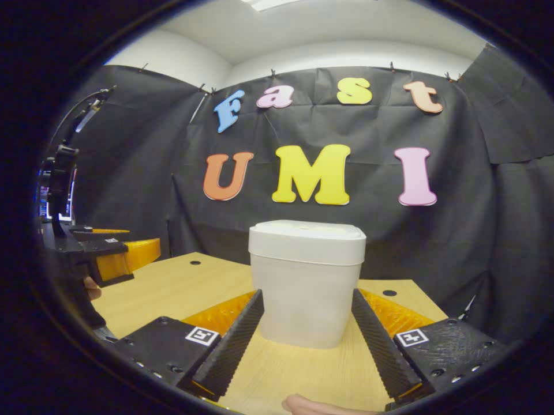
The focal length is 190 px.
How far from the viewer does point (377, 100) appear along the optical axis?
685 millimetres

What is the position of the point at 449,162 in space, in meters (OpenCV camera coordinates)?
(0.719, -0.239, 0.500)

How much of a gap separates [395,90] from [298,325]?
3.913ft

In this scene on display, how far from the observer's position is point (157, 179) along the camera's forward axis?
0.963m

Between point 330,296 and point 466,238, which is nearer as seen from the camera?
point 330,296

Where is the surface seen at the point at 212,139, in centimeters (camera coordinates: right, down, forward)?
(-44.0, -49.4, 107.1)

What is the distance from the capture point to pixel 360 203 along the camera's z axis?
0.696 meters

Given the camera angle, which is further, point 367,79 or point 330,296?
point 367,79

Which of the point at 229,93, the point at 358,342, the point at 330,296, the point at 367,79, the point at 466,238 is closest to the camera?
the point at 330,296

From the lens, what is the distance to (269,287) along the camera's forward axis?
0.944 feet

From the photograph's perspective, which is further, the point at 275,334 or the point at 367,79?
the point at 367,79

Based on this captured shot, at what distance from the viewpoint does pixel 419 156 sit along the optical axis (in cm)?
57.5

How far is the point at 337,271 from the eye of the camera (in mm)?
248

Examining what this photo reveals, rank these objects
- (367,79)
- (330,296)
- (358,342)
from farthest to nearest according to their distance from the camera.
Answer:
(367,79)
(358,342)
(330,296)

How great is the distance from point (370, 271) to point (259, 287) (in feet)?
1.912

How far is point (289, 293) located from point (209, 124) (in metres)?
1.263

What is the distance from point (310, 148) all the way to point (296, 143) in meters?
0.079

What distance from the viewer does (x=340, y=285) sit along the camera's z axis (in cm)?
24.7

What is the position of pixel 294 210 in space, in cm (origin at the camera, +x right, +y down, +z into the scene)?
(7.6, 1.6, 81.9)

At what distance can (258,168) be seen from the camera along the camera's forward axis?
91.2cm

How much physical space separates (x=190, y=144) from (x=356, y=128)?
1020mm

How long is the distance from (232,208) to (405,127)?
96.4cm

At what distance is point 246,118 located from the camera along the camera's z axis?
98.8cm
